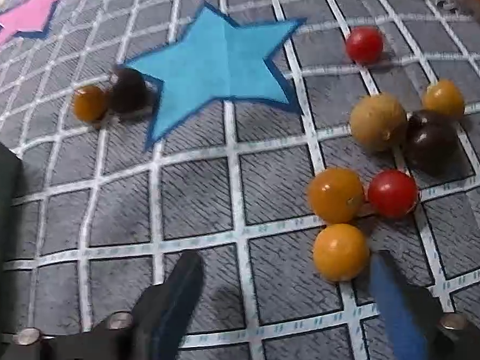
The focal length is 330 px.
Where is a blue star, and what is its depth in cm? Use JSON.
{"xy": [217, 65], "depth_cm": 19.5}
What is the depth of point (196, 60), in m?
0.200
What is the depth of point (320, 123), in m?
0.167
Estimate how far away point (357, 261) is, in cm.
11.8
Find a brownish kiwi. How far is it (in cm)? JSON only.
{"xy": [377, 122], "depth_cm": 14.1}
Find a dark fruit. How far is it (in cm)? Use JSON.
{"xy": [128, 89], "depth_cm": 17.3}
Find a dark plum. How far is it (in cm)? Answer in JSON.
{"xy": [432, 142], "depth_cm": 13.6}
